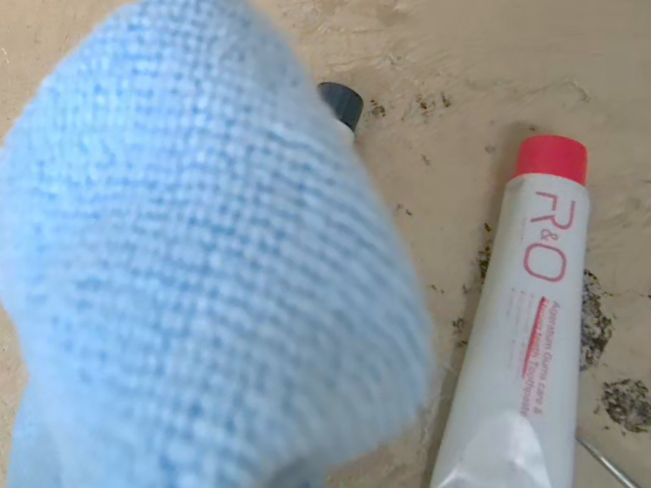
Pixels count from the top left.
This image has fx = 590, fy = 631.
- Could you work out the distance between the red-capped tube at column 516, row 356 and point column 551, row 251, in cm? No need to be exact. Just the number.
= 4
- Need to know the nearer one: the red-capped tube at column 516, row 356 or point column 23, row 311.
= point column 23, row 311
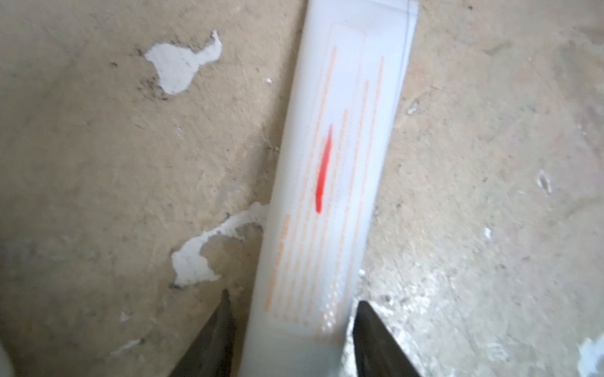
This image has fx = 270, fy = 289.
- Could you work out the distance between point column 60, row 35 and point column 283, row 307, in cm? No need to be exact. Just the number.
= 13
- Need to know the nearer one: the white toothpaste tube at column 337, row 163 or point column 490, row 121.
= white toothpaste tube at column 337, row 163
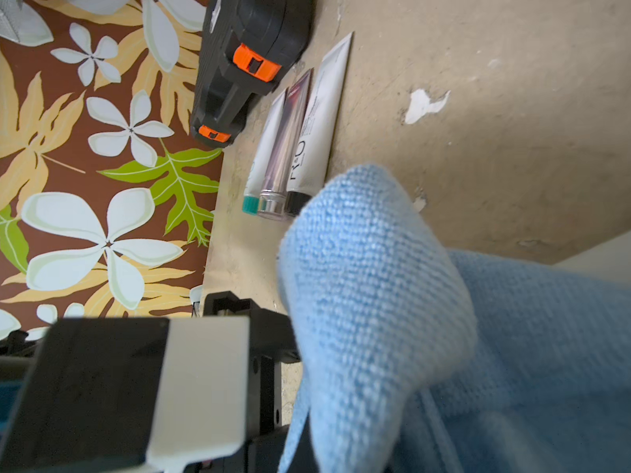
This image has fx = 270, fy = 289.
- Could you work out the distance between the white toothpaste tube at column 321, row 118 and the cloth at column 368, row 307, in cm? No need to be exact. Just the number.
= 21
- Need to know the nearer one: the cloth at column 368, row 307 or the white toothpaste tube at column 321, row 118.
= cloth
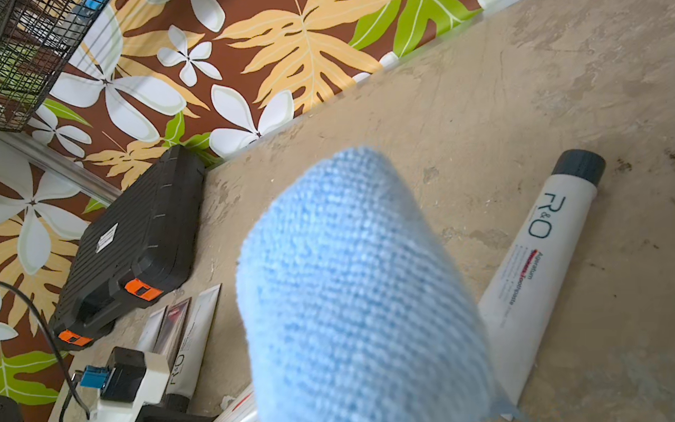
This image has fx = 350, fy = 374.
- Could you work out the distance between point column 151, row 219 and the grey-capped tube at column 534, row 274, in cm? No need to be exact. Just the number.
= 53
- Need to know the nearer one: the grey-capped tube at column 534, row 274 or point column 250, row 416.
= grey-capped tube at column 534, row 274
